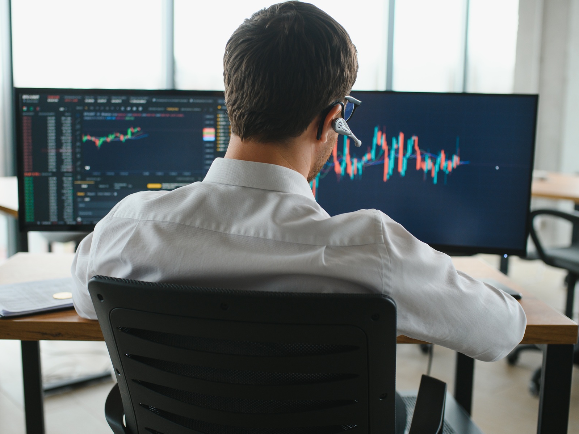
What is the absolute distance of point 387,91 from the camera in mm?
1372

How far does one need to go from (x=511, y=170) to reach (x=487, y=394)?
53.3 inches

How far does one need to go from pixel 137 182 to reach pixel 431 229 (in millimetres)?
765

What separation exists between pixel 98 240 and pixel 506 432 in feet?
5.88

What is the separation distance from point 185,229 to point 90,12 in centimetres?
344

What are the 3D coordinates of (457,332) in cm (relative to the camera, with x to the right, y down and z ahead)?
(24, 16, 81)

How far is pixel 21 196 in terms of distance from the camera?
1399mm

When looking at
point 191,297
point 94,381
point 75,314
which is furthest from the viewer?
point 94,381

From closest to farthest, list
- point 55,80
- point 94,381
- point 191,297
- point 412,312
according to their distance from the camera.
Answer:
1. point 191,297
2. point 412,312
3. point 94,381
4. point 55,80

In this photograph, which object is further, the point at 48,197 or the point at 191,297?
the point at 48,197

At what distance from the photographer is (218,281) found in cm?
76

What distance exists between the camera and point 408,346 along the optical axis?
2.89 metres

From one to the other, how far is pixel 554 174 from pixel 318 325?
151 inches

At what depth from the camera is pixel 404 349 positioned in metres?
2.81

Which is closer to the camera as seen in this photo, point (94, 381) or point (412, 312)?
point (412, 312)

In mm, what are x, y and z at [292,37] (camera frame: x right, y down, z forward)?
(5, -269, 839)

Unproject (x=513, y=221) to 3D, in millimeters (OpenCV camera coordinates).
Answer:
(539, 10, 1373)

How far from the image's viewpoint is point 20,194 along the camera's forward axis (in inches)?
55.2

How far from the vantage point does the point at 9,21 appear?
3.36 meters

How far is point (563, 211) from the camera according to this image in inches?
96.6

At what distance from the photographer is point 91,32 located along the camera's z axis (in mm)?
3712

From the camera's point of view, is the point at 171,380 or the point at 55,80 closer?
the point at 171,380

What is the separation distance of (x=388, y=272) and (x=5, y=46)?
134 inches
